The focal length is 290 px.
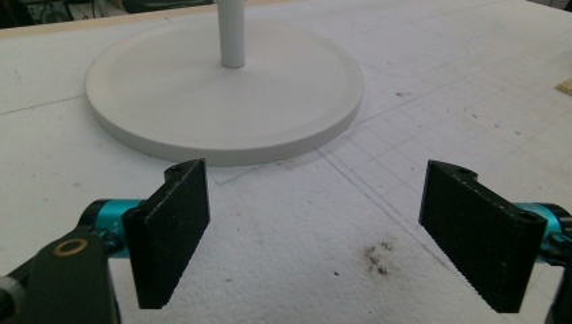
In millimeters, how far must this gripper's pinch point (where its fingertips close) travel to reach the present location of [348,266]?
44

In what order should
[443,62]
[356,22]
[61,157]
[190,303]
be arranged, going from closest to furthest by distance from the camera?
1. [190,303]
2. [61,157]
3. [443,62]
4. [356,22]

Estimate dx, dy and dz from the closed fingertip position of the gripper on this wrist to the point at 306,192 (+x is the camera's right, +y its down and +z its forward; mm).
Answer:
(1, 9, 43)

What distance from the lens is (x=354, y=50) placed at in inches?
11.76

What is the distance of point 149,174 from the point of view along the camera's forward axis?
156 millimetres

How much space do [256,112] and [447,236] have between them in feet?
0.43

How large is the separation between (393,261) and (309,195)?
0.05 meters

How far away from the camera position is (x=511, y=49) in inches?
13.42

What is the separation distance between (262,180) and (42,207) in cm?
10.4

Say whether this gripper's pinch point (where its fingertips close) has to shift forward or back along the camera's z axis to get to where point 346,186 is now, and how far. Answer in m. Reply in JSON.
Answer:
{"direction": "forward", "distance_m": 0.048}

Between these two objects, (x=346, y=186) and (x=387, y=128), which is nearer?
(x=346, y=186)

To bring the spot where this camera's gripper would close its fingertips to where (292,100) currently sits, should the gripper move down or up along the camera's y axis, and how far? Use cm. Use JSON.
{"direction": "up", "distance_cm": 4.9}

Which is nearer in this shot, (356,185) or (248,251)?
(248,251)

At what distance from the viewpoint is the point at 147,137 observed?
0.16 metres

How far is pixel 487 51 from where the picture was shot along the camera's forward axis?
330mm

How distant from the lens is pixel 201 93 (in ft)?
0.65

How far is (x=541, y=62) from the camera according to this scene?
1.045 feet

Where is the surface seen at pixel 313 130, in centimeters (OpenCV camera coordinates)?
(1.7, -2.0, 17.9)

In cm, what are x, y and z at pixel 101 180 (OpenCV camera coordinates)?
(-9.5, 0.9, 15.0)

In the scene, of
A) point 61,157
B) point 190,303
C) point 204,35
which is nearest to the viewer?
point 190,303

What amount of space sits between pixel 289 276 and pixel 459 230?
6.8cm

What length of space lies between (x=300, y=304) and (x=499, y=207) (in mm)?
78

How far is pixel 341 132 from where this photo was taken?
0.645 feet

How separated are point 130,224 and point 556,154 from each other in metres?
0.26

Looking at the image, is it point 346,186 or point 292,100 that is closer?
point 346,186

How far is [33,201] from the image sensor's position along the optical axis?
0.451 feet

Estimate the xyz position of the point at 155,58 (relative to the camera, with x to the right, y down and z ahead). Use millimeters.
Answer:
(-102, -81, 229)
